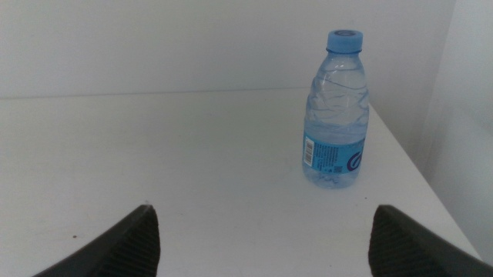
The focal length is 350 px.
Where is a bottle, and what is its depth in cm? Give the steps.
Location: (337, 111)
Edge pixels: (332, 187), (341, 30)
Size in the image = sqrt((341 - 332)^2 + (187 - 30)^2) = 157 px
Actual size ≈ 16.9 cm
Depth = focal length * actual size / size in the image = 350 * 16.9 / 157 = 37.7 cm
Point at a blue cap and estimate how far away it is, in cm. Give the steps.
Location: (344, 41)
Edge pixels: (327, 41), (362, 41)
Size in the image = 362 - 327 = 35 px
Actual size ≈ 3.0 cm
Depth = focal length * actual size / size in the image = 350 * 3.0 / 35 = 30.0 cm
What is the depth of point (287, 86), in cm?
63.6
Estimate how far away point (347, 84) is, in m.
0.333
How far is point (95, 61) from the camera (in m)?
0.597
